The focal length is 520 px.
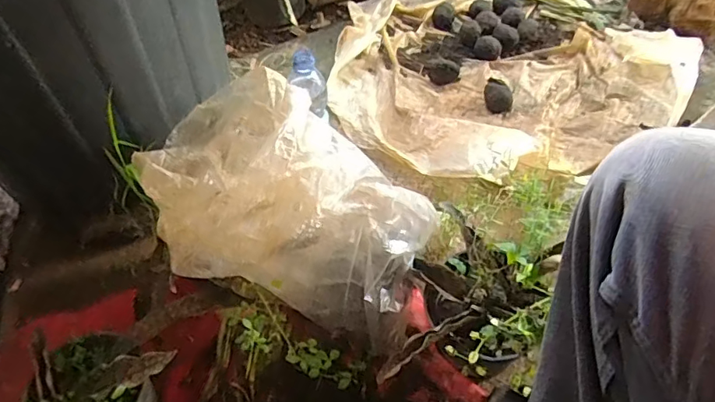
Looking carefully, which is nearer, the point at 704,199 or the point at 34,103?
the point at 704,199

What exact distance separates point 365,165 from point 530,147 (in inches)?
13.58

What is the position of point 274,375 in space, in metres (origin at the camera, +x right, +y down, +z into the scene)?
(-0.108, 0.228, 0.673)

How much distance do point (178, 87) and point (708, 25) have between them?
1.06 meters

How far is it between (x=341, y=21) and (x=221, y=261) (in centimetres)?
83.4

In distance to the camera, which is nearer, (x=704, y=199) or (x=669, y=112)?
(x=704, y=199)

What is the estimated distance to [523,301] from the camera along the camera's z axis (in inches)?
23.47

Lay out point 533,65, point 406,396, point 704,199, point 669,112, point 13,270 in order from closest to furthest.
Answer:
point 704,199
point 406,396
point 13,270
point 669,112
point 533,65

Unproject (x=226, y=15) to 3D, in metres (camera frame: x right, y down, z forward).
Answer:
(-0.326, -0.459, 1.280)

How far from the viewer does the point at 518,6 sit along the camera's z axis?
1.18 meters

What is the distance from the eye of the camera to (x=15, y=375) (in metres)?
0.70

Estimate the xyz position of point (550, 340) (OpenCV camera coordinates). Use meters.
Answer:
(0.184, 0.134, 0.493)

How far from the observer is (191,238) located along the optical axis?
1.815 ft

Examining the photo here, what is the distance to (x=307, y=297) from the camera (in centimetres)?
62.5

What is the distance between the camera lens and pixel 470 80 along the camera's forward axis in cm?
103.6

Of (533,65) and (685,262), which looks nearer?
(685,262)

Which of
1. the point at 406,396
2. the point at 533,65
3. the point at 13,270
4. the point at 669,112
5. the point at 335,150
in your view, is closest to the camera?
the point at 335,150

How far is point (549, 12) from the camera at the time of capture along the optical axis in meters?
1.17

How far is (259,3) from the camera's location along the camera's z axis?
1.19 meters

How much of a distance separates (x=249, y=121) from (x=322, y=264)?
19.9cm

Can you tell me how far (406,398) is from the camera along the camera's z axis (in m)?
0.65

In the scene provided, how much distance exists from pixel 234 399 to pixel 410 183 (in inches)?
17.53

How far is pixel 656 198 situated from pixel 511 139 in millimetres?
486
